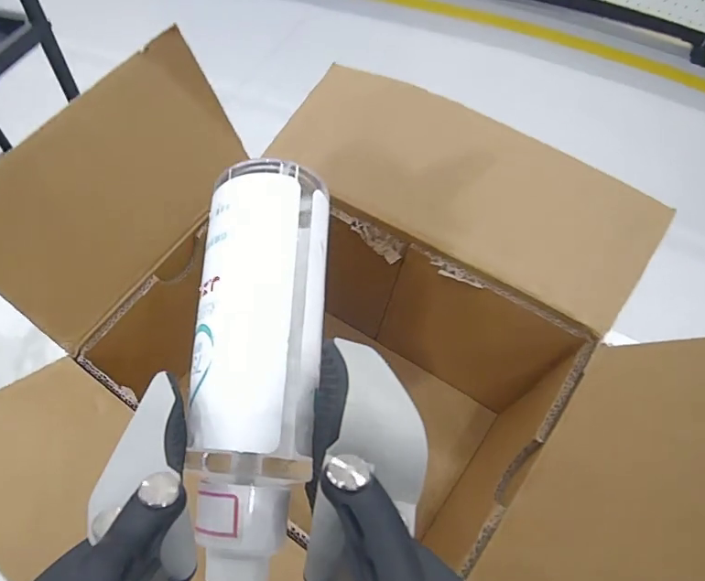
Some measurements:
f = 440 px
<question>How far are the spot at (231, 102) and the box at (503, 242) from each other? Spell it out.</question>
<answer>sixty-four inches</answer>
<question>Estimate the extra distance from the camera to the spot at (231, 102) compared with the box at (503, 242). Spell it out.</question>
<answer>fifty-four inches</answer>
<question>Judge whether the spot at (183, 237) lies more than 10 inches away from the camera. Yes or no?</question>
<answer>yes</answer>
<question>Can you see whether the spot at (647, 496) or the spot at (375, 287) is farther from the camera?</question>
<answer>the spot at (375, 287)</answer>
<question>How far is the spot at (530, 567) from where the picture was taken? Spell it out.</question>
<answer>ten inches</answer>
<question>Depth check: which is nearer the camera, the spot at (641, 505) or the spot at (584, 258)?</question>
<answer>the spot at (641, 505)</answer>
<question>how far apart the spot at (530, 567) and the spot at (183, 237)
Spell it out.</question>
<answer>thirteen inches</answer>
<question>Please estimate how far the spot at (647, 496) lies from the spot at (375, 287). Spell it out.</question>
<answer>ten inches</answer>
